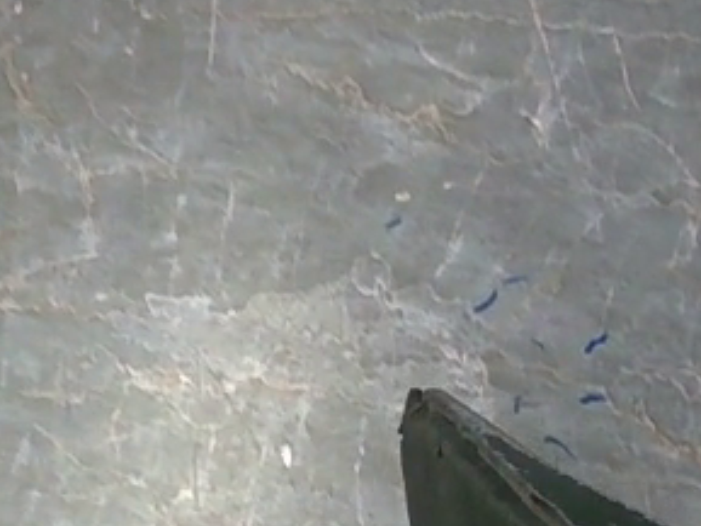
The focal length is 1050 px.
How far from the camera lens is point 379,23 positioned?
28.9 centimetres

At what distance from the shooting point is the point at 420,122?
0.28 m

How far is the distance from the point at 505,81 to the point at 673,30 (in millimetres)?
41

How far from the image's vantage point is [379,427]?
0.27m

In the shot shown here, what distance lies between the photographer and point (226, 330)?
0.29 meters

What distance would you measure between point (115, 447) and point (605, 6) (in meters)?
0.17

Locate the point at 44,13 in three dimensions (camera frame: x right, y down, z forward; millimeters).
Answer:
(-95, -77, 317)

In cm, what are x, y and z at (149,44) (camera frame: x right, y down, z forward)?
(-6.0, -6.4, 30.5)

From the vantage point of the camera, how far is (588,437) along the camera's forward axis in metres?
0.26

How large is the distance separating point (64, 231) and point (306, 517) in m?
0.11

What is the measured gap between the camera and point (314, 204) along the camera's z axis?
0.940 feet

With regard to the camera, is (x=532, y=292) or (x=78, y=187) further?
(x=78, y=187)

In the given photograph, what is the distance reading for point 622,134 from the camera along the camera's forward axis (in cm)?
27.0

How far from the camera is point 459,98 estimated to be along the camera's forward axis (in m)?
0.28

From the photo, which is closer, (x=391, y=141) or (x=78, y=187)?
(x=391, y=141)

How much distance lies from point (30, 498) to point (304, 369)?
9.1cm

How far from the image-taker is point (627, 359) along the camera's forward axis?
262 millimetres

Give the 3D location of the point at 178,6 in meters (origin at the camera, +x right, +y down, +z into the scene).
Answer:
(-0.051, -0.075, 0.305)

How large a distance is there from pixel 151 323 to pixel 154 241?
0.02 m

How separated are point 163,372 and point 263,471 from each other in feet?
0.13

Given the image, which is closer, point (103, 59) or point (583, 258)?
point (583, 258)
